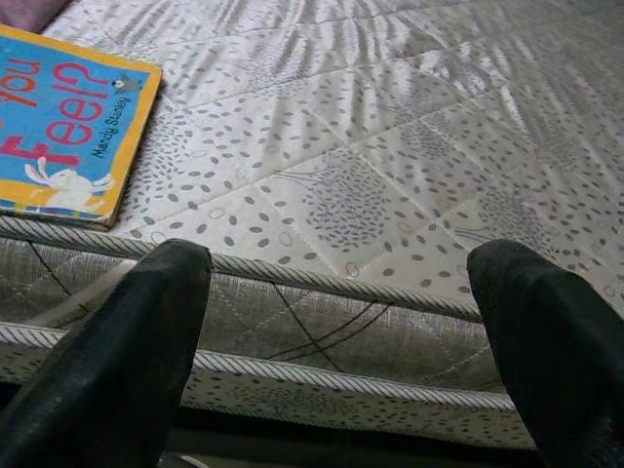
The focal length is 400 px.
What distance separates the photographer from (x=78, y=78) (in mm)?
302

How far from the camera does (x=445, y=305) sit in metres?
0.262

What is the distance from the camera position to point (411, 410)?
311mm

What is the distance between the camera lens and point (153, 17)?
0.403m

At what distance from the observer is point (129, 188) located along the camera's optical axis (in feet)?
0.872

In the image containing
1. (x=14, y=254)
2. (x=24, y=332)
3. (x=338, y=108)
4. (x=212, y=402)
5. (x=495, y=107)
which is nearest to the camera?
(x=14, y=254)

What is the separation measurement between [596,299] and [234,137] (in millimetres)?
286

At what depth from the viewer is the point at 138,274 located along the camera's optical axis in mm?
72

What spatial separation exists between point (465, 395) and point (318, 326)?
128 mm

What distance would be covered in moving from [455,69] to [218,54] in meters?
0.287

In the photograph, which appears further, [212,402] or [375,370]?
[212,402]

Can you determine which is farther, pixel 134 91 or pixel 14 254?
pixel 134 91

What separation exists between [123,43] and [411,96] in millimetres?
287

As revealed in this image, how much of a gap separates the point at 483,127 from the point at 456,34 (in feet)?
0.736

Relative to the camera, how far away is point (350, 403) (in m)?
0.305

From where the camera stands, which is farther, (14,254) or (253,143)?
(253,143)

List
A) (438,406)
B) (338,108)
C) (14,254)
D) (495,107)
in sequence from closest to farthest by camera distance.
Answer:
(14,254) < (438,406) < (338,108) < (495,107)

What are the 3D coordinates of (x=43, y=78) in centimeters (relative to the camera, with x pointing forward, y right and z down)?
(29.1, -19.9, -11.2)

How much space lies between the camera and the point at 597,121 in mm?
493

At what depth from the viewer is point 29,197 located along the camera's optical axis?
0.234 m

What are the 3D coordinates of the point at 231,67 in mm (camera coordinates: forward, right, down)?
(377, -78, -155)

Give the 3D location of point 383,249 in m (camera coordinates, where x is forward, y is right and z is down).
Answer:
(0.280, 0.049, 0.013)

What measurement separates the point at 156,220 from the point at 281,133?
0.432 feet
